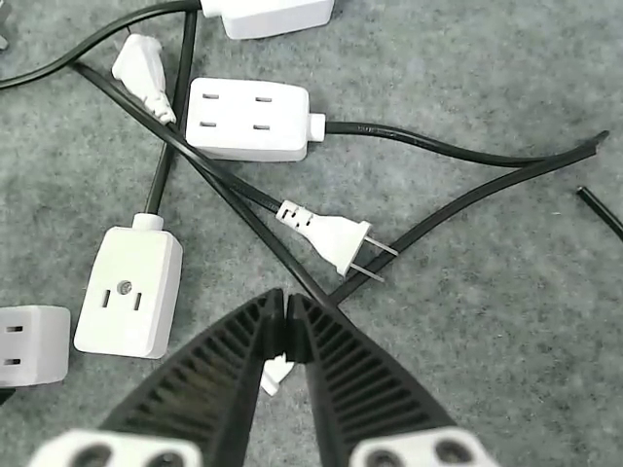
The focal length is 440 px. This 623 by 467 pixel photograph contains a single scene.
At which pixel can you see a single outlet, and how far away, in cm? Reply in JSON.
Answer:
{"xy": [128, 291], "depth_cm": 17.1}

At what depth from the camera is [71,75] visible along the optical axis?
0.21 m

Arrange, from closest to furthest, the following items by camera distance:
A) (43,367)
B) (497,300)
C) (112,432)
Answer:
1. (112,432)
2. (43,367)
3. (497,300)

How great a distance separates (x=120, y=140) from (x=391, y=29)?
0.14 m

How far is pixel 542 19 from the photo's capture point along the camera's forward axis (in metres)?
0.21

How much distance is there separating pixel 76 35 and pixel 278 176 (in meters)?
0.12

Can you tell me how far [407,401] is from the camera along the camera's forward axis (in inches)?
3.46

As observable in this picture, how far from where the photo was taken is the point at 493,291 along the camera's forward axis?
187mm

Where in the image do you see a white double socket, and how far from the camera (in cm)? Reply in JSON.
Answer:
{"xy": [249, 119], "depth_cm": 18.1}

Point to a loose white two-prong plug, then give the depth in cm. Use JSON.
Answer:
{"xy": [331, 235], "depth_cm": 18.1}

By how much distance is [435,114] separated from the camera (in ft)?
0.66

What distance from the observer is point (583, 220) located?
192mm

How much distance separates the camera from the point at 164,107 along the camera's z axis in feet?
0.61

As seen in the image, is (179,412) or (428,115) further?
(428,115)

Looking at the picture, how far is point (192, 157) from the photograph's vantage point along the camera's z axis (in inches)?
7.32

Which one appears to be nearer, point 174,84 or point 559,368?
point 559,368

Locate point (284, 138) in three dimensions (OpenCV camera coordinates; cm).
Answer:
(-1.5, -3.9, 18.1)

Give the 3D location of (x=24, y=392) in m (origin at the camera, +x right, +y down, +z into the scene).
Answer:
(-0.124, 0.066, 0.183)

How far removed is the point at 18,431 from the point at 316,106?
0.19m

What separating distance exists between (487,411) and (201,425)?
0.14m
